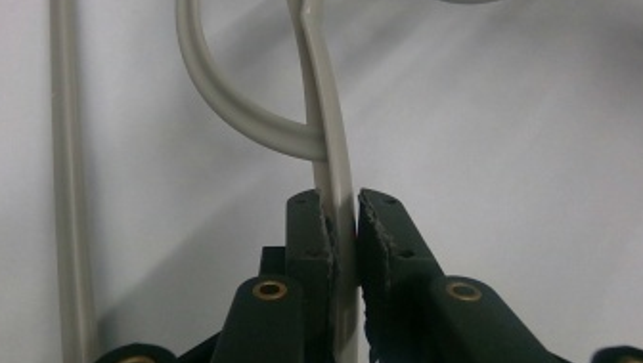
Point x=276, y=344 or point x=571, y=258, which one's closer?
Answer: I'd say point x=276, y=344.
How much distance separates the camera from point x=20, y=127 in cm?
Answer: Its depth is about 15.6 cm.
Estimate the real-world distance between point x=37, y=41 and point x=20, y=127. Measure in cm.
Answer: Close to 4.2 cm.
Please report the distance between the lens and point x=502, y=113. Measure in cm.
Answer: I'd say 21.3 cm.
Looking at this photo, what's the depth of point x=391, y=157 in cm?
Answer: 18.7 cm or so.
